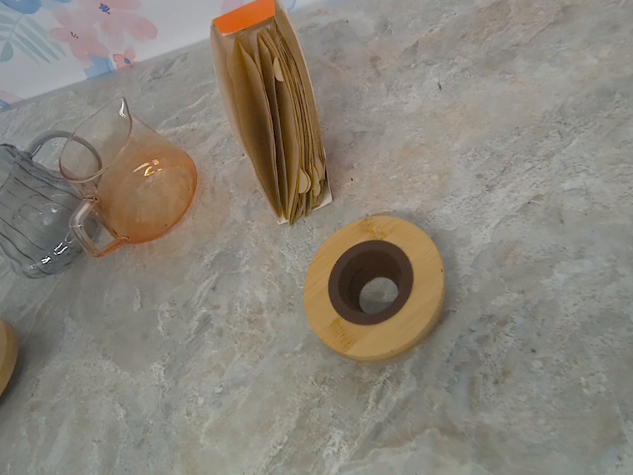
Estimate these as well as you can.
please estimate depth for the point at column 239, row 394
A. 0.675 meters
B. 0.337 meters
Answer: B. 0.337 meters
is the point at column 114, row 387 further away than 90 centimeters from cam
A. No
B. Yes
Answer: A. No
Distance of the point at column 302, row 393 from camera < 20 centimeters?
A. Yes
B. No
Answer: B. No
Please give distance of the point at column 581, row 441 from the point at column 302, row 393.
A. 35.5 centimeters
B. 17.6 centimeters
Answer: B. 17.6 centimeters
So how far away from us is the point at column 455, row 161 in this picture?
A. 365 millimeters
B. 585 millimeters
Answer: A. 365 millimeters
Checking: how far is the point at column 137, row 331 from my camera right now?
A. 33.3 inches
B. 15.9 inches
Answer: B. 15.9 inches
